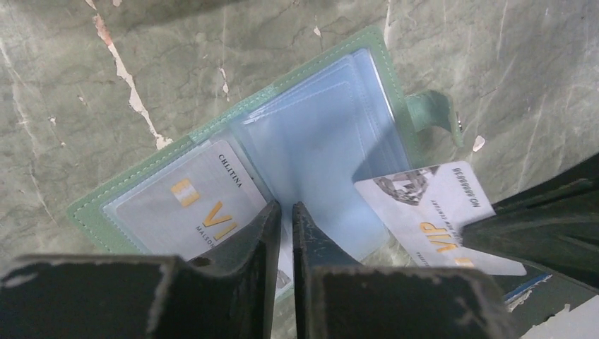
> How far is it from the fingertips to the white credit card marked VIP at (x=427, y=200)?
6.7 cm
